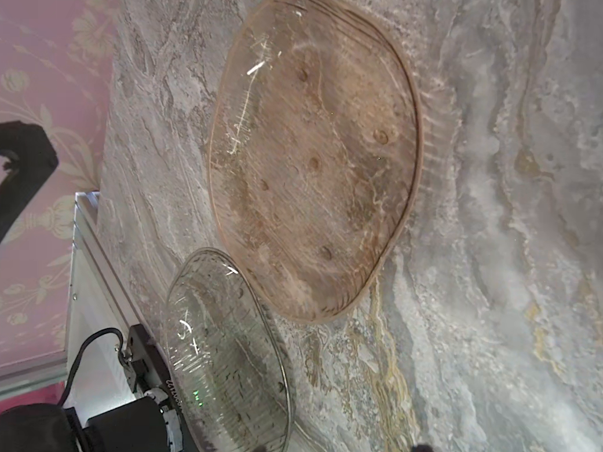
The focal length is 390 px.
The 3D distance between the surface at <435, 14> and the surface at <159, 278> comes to 313 millimetres.
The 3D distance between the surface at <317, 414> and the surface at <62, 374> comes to 596 millimetres.
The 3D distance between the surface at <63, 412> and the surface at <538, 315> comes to 351 millimetres.
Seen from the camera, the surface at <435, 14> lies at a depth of 159 millimetres.
